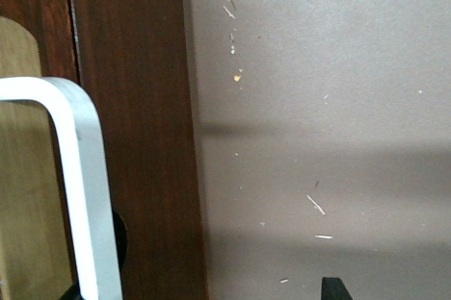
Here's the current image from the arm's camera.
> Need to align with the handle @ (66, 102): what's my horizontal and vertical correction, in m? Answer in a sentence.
Translate 0.04 m left and 0.08 m up.
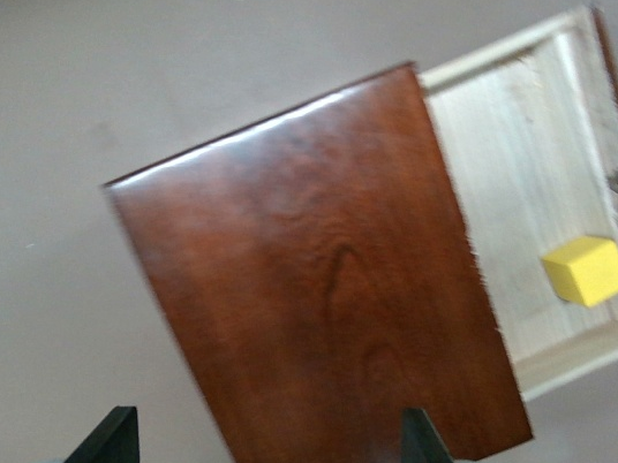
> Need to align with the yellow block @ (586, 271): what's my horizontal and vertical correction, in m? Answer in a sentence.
Translate 0.28 m right and 0.02 m up.
